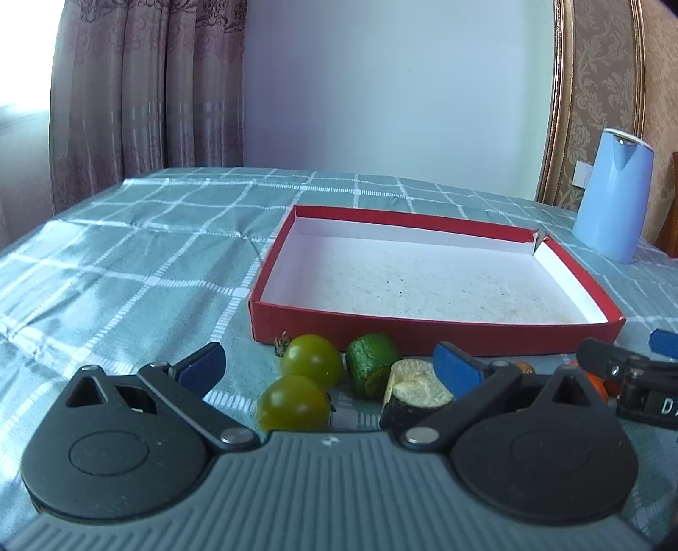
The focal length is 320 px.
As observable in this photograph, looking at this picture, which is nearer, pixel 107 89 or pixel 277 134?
pixel 107 89

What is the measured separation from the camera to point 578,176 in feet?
2.673

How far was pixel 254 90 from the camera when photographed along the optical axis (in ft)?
3.865

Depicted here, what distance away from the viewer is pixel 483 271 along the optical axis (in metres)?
0.311

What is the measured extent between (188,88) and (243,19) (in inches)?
19.47

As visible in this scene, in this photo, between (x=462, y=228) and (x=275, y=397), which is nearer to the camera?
(x=275, y=397)

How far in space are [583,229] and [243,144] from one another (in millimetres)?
1312

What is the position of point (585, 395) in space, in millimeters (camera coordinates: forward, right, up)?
(64, 75, -37)

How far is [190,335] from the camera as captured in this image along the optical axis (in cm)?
20.2

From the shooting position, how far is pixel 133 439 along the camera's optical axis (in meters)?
0.051

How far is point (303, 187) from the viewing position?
1.745 ft

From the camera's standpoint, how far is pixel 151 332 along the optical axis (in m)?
0.198

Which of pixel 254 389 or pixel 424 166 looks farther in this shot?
pixel 424 166

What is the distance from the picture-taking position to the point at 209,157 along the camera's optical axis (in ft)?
3.917

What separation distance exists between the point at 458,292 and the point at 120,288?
311 mm

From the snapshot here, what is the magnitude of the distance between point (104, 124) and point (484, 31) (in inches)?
50.98

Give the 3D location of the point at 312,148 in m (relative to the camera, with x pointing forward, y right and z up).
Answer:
(1.227, -0.076, 0.489)
